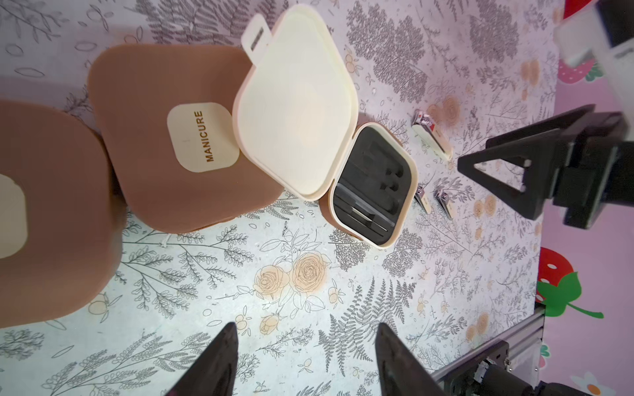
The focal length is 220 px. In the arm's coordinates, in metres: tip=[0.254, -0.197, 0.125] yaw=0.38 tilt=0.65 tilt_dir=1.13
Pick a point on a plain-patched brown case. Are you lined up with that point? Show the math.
Plain-patched brown case: pixel (51, 239)
Where the gripper would land if it went straight down: (248, 263)
Offset right in the image ≈ -0.106 m
Offset up in the image ≈ 0.034 m
Image right, in the arm's axes = (cos(yaw), sin(yaw)) = (cos(0.38), sin(0.38)) = (0.929, 0.371)
Image up, in the arm's axes = (-sin(yaw), cos(yaw)) = (-0.371, 0.929)
Move = offset right * image right + offset up * image up = -0.106 * (0.929, 0.371) + 0.034 * (-0.371, 0.929) = (-0.111, -0.008) m
Target = tip + move = (0.254, -0.197) + (-0.111, -0.008) = (0.143, -0.205) m
Distance to move = sqrt((-0.111)^2 + (-0.008)^2) = 0.111 m
Lined up (within 0.02 m)? 0.111 >= 0.02, so no
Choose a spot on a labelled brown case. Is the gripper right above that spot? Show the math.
Labelled brown case: pixel (143, 103)
Where the gripper would land if it went straight down: (248, 263)
Offset right in the image ≈ -0.064 m
Offset up in the image ≈ 0.104 m
Image right, in the arm's axes = (cos(yaw), sin(yaw)) = (cos(0.38), sin(0.38)) = (0.929, 0.371)
Image up, in the arm's axes = (-sin(yaw), cos(yaw)) = (-0.371, 0.929)
Move = offset right * image right + offset up * image up = -0.064 * (0.929, 0.371) + 0.104 * (-0.371, 0.929) = (-0.098, 0.073) m
Target = tip + move = (0.254, -0.197) + (-0.098, 0.073) = (0.156, -0.124) m
Distance to move = sqrt((-0.098)^2 + 0.073^2) = 0.122 m
Lined up (within 0.02 m)? 0.122 >= 0.02, so no
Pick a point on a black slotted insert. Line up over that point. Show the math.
Black slotted insert: pixel (374, 171)
Where the gripper would land if it went straight down: (248, 263)
Offset right in the image ≈ 0.126 m
Offset up in the image ≈ 0.076 m
Image right, in the arm's axes = (cos(yaw), sin(yaw)) = (cos(0.38), sin(0.38)) = (0.929, 0.371)
Image up, in the arm's axes = (-sin(yaw), cos(yaw)) = (-0.371, 0.929)
Move = offset right * image right + offset up * image up = 0.126 * (0.929, 0.371) + 0.076 * (-0.371, 0.929) = (0.089, 0.117) m
Target = tip + move = (0.254, -0.197) + (0.089, 0.117) = (0.343, -0.080) m
Distance to move = sqrt(0.089^2 + 0.117^2) = 0.147 m
Already lined up (within 0.02 m)? 0.147 >= 0.02, so no
